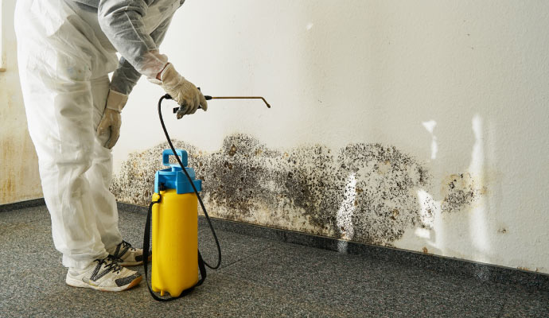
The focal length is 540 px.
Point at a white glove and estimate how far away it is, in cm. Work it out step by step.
Position in the image: (112, 118)
Endpoints: (107, 147), (117, 91)
Apparent span = √((117 − 107)² + (147 − 91)²) = 57 px
Actual span ≈ 23.3 cm
Distance = focal length × actual span ÷ apparent span = 540 × 23.3 ÷ 57 = 220.7 cm
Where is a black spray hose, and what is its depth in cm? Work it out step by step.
Position in the image: (192, 183)
Endpoints: (158, 100), (220, 264)
Apparent span = √((220 − 158)² + (264 − 100)²) = 175 px
Actual span ≈ 64.7 cm
Distance = focal length × actual span ÷ apparent span = 540 × 64.7 ÷ 175 = 199.6 cm
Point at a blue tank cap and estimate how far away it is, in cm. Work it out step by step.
Position in the image: (176, 174)
Endpoints: (162, 160), (193, 191)
Apparent span = √((193 − 162)² + (191 − 160)²) = 44 px
Actual span ≈ 15.4 cm
Distance = focal length × actual span ÷ apparent span = 540 × 15.4 ÷ 44 = 189.0 cm
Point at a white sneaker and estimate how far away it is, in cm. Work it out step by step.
Position in the image: (103, 276)
Endpoints: (67, 276), (142, 277)
Apparent span = √((142 − 67)² + (277 − 276)²) = 75 px
Actual span ≈ 27.5 cm
Distance = focal length × actual span ÷ apparent span = 540 × 27.5 ÷ 75 = 198.0 cm
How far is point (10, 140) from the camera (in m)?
3.187
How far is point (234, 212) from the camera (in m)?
2.777
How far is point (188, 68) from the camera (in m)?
2.894
